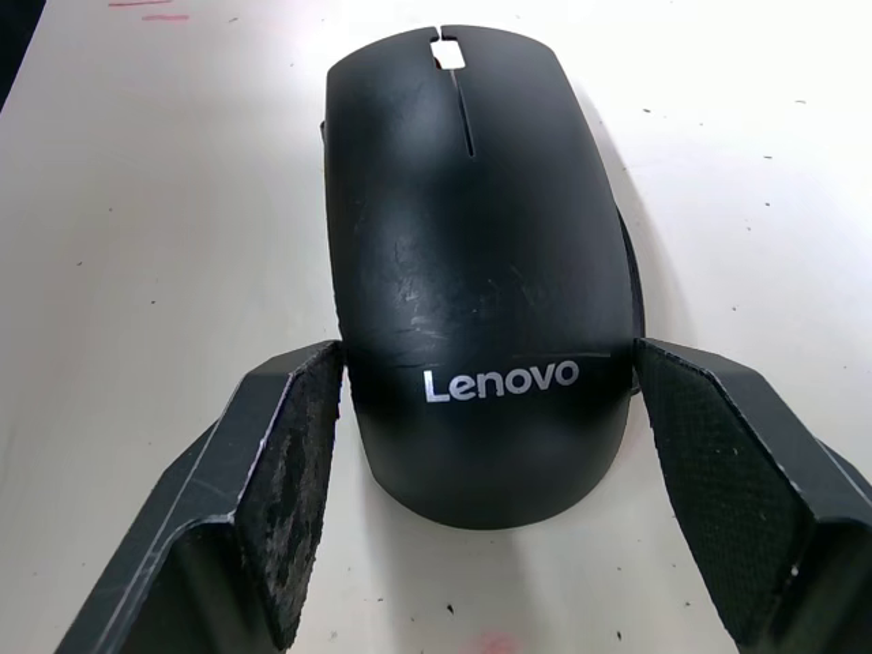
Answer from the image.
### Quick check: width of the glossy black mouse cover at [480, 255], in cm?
6.2

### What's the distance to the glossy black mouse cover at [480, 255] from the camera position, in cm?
10.0

